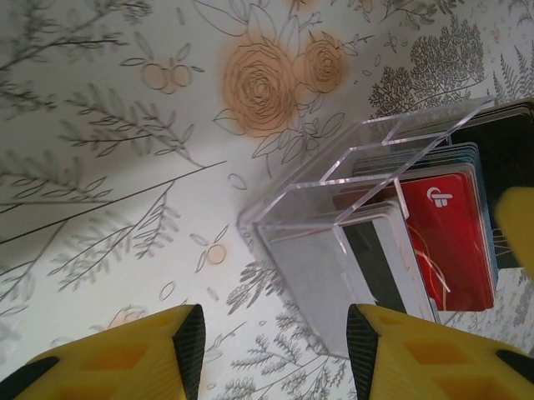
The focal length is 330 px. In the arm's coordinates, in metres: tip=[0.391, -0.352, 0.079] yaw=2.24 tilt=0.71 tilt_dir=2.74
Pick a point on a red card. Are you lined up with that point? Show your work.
Red card: pixel (444, 222)
Spot straight below the gripper: (194, 266)
Error right in the image ≈ 0.094 m
Error up in the image ≈ 0.016 m
Image right, in the arm's axes = (cos(yaw), sin(yaw)) = (cos(2.24), sin(2.24)) = (-0.620, 0.784)
Image up, in the arm's axes = (-sin(yaw), cos(yaw)) = (-0.784, -0.620)
Move = error right · image right + error up · image up = 0.094 · (-0.620, 0.784) + 0.016 · (-0.784, -0.620) = (-0.071, 0.064) m
New position = tip + move = (0.391, -0.352) + (-0.071, 0.064) = (0.320, -0.288) m
Length of the move = √((-0.071)² + 0.064²) = 0.096 m
Lined up (within 0.02 m)? 0.096 ≥ 0.02, so no
